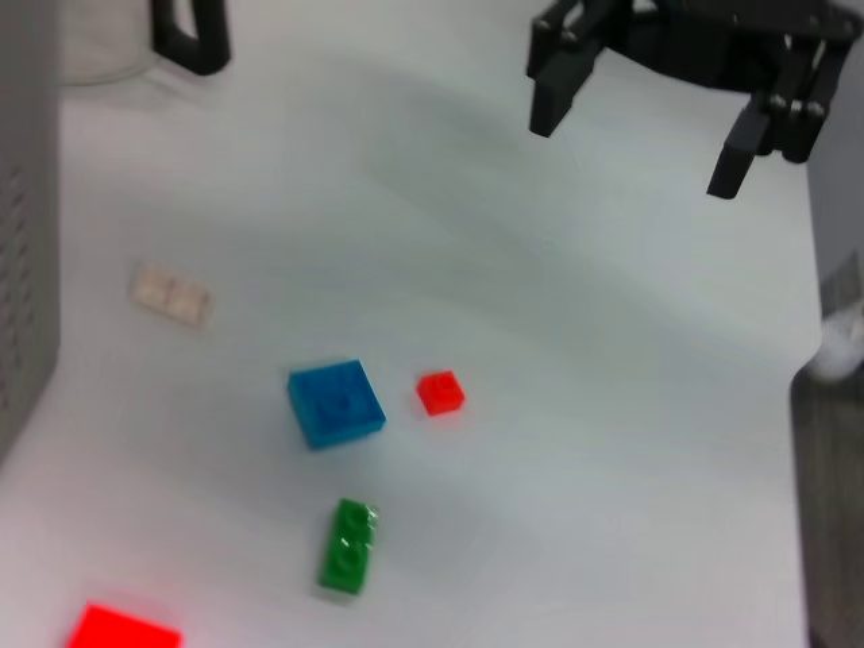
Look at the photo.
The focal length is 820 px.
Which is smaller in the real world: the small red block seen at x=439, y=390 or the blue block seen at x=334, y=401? The small red block
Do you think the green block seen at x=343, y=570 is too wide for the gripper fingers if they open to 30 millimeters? No
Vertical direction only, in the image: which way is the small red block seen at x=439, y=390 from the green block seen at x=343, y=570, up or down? Up
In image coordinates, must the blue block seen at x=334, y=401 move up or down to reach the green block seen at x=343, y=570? Down
